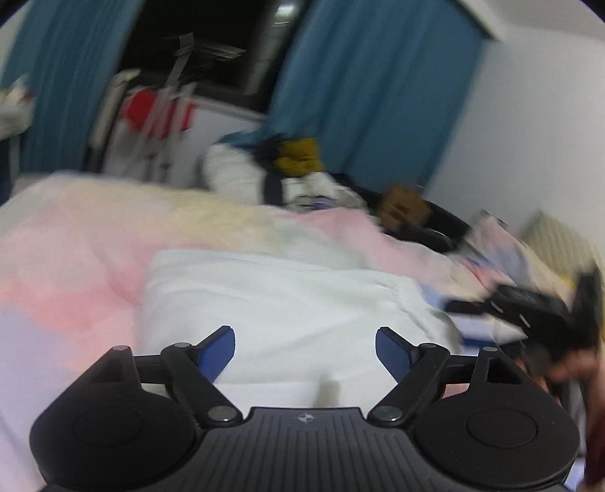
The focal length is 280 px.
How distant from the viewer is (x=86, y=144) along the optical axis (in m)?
1.132

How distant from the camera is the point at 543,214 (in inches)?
46.49

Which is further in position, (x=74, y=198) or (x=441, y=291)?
(x=441, y=291)

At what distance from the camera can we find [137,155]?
1.301 m

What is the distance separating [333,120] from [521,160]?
134.6 centimetres

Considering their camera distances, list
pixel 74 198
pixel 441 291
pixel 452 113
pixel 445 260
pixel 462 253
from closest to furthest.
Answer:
pixel 74 198 → pixel 441 291 → pixel 445 260 → pixel 462 253 → pixel 452 113

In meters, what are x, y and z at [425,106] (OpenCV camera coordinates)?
(0.901, -1.186, 1.759)

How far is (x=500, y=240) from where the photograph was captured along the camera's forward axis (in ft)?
3.748

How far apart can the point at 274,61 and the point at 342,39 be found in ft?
1.557

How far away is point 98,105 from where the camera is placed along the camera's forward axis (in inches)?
41.27

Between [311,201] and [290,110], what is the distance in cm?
63.8

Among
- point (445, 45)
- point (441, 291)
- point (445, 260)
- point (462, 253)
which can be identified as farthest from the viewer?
point (445, 45)

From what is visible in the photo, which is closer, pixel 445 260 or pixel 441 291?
pixel 441 291

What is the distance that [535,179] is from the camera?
1.339 metres

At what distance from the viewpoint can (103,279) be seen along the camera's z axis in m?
0.320

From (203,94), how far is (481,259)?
1.779 meters

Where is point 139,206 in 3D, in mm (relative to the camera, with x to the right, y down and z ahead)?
(-339, -116, 494)

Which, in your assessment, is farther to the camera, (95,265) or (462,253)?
(462,253)

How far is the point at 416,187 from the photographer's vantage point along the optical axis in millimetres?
2172

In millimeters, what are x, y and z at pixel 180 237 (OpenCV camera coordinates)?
(-235, -49, 487)

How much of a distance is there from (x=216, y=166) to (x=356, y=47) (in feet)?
3.951

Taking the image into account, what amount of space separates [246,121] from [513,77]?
81.49 inches

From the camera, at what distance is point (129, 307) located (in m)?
0.306
